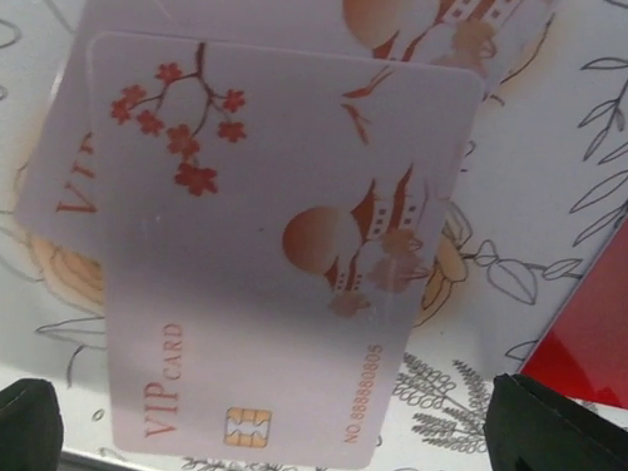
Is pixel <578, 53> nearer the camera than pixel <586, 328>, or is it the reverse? Pixel <578, 53>
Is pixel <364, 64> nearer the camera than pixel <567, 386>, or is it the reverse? Pixel <364, 64>
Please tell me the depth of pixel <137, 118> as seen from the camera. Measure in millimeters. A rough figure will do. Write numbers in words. Seventy-five millimetres
